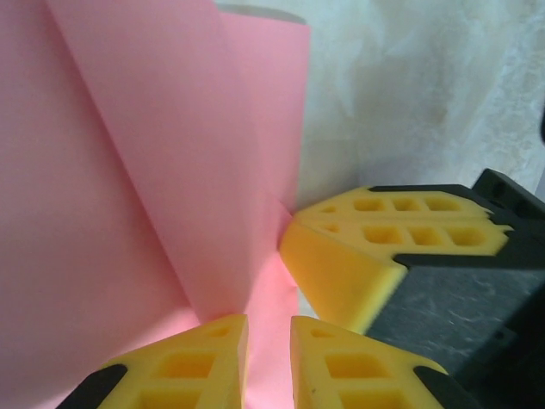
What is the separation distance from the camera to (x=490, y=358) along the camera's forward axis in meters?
0.089

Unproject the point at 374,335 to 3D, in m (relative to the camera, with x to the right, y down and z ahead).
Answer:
(0.026, 0.033, 0.085)

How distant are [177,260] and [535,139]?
1.351ft

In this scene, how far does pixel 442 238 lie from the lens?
0.287 ft

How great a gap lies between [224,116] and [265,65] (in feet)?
0.061

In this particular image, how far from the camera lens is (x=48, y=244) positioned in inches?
2.66

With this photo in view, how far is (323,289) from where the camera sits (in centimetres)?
9.3

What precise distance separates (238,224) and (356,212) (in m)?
0.036

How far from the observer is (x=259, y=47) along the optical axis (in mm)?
87

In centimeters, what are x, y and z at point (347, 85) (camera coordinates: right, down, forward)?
(2.6, -4.1, 11.7)

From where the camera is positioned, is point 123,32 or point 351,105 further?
point 351,105

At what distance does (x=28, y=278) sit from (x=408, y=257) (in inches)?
3.22

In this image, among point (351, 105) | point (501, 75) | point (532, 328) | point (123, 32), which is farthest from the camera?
point (501, 75)

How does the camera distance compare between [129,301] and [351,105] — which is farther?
[351,105]

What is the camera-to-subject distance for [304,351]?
70 millimetres

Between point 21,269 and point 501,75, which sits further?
point 501,75

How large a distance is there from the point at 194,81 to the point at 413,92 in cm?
11.1

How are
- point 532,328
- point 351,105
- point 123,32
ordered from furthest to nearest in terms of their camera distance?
point 351,105
point 532,328
point 123,32

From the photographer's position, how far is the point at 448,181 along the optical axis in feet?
0.705

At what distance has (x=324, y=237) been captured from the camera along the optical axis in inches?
3.67

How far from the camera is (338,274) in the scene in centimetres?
8.8

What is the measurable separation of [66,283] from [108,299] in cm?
1.1

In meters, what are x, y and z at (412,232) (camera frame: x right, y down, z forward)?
(0.038, 0.008, 0.092)
